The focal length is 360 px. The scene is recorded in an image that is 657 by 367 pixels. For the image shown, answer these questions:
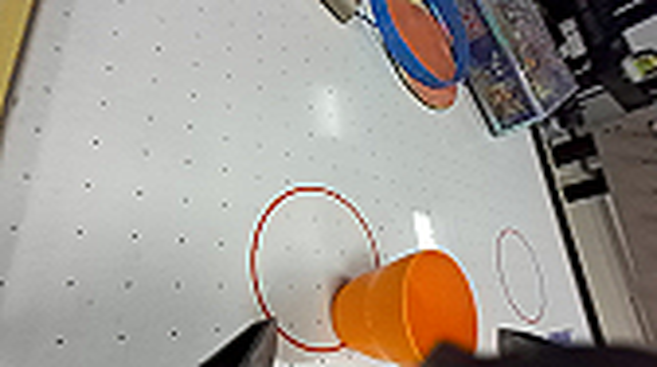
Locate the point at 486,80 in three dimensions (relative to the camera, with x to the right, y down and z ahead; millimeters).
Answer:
(234, -154, 523)

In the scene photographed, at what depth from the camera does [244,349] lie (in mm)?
98

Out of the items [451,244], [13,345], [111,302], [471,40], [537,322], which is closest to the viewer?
[13,345]

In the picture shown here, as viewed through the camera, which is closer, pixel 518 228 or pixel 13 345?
pixel 13 345

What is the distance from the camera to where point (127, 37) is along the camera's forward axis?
225mm

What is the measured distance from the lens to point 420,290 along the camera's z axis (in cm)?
26.2

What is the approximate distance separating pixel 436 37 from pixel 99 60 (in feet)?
1.49

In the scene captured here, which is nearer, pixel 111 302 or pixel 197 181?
pixel 111 302

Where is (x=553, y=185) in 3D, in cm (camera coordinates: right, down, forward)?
(39.6, 0.3, 62.4)

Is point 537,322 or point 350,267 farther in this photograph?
point 537,322

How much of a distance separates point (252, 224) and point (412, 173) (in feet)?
0.66

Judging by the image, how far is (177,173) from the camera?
0.22m

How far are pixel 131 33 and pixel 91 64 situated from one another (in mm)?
36

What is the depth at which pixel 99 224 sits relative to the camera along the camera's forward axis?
184 mm

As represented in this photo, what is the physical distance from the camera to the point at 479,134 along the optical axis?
51.4 cm

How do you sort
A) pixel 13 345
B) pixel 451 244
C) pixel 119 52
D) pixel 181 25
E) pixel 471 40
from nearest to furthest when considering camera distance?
pixel 13 345 < pixel 119 52 < pixel 181 25 < pixel 451 244 < pixel 471 40

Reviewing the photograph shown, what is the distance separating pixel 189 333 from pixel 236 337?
108mm

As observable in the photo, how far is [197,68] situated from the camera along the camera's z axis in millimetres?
250

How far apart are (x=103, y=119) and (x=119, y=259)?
0.08m

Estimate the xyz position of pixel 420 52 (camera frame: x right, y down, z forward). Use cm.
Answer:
(12.4, -17.8, 47.9)

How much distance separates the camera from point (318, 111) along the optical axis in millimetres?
314

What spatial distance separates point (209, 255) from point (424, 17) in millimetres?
471

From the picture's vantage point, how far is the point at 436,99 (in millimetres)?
451
